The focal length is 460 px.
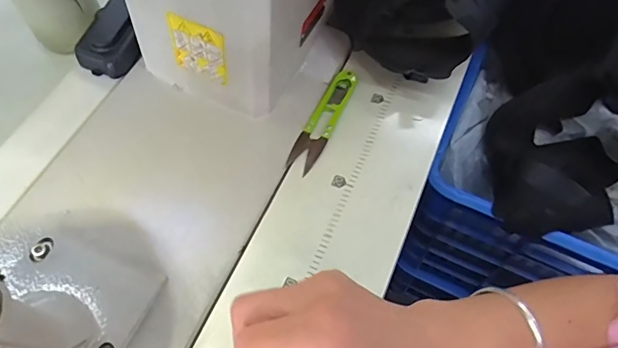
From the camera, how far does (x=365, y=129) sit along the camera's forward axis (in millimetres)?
421

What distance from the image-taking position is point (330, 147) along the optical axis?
411 mm

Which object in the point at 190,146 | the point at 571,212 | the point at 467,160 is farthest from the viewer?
the point at 467,160

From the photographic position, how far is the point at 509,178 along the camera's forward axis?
0.57 meters

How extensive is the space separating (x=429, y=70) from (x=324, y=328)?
11.39 inches

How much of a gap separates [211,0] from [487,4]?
0.26 m

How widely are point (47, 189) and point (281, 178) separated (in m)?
0.19

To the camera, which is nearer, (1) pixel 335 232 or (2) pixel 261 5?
(2) pixel 261 5

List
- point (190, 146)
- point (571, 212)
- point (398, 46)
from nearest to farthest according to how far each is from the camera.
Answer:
point (190, 146), point (398, 46), point (571, 212)

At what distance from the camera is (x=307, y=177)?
1.307ft

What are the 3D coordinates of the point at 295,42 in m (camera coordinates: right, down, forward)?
(-0.012, -0.117, 0.409)

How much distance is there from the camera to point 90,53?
1.369 ft

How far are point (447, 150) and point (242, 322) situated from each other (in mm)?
487

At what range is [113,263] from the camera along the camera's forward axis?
1.126 ft

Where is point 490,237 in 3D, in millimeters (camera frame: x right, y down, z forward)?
(248, 87, 624)

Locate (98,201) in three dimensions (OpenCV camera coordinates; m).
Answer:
(-0.169, 0.022, 0.367)

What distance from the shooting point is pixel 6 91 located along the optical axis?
460mm

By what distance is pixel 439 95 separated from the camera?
0.44m

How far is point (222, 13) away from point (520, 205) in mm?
419

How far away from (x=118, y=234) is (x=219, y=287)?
0.293 ft

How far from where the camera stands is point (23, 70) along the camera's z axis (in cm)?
47.1

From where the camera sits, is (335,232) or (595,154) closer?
(335,232)

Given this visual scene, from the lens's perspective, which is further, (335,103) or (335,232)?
(335,103)
